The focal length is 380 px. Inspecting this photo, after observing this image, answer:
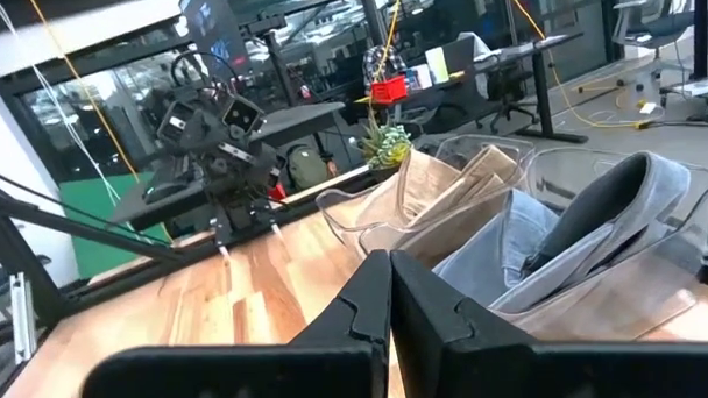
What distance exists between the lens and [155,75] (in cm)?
343.5

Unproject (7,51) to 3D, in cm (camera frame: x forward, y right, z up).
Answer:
(304.1, -277.3, 117.8)

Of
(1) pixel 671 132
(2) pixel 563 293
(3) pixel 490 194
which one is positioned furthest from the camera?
(1) pixel 671 132

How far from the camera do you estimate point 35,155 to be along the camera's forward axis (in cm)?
315.6

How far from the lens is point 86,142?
3.339 meters

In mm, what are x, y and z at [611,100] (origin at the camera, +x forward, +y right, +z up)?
(3484, 2406, 917)

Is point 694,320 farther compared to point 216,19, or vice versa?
point 216,19

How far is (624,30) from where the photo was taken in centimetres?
362.3

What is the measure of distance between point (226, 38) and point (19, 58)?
3015mm

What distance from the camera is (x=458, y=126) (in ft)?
13.231

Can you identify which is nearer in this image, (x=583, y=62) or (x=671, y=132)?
(x=671, y=132)

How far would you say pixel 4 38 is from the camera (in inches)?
118.77

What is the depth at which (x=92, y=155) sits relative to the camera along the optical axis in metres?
3.367

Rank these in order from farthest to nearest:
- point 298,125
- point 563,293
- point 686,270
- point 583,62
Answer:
point 583,62 → point 298,125 → point 686,270 → point 563,293

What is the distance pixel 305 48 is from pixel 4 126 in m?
2.577

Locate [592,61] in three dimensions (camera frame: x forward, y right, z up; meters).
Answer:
(4.395, 2.800, 1.622)

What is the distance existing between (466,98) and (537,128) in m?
0.753

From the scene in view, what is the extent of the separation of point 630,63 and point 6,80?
611.5 cm

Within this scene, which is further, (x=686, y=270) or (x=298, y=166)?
(x=298, y=166)

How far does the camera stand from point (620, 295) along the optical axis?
266mm

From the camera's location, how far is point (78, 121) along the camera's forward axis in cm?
329.0

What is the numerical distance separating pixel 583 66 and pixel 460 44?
103.45 inches

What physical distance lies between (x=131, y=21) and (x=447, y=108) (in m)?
3.035
